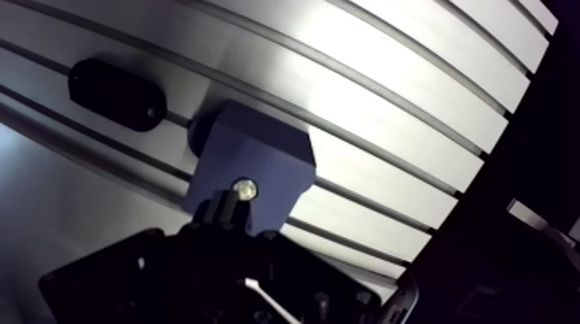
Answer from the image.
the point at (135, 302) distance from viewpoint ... 9 centimetres
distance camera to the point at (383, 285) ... 35 centimetres
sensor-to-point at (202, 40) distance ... 25 centimetres
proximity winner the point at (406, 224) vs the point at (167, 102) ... the point at (167, 102)
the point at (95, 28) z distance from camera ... 25 centimetres
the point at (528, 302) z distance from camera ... 176 centimetres
